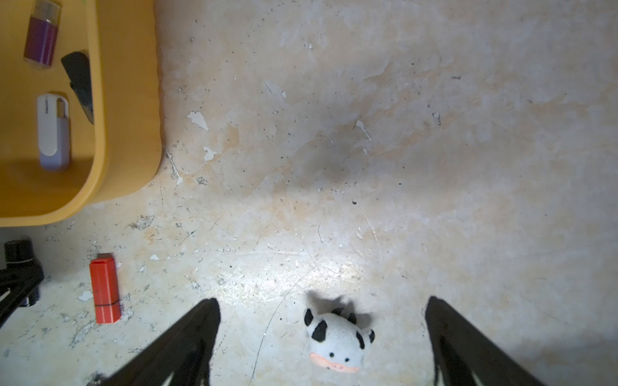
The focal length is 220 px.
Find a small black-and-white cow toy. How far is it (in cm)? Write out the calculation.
Position in the image: (340, 343)
Edges: (309, 341), (374, 339)
Size in the image = √((374 - 309)² + (341 - 339)²) = 65 px
True size ≈ 5.6 cm
Distance from the camera = focal length × true size / size in the image = 220 × 5.6 / 65 = 19.0 cm
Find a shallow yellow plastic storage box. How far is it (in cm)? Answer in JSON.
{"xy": [108, 28], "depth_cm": 12.9}
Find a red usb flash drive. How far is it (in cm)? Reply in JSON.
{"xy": [104, 278], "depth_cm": 19.4}
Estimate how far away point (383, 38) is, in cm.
18.1
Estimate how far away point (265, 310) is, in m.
0.202
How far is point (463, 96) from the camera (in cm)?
18.4
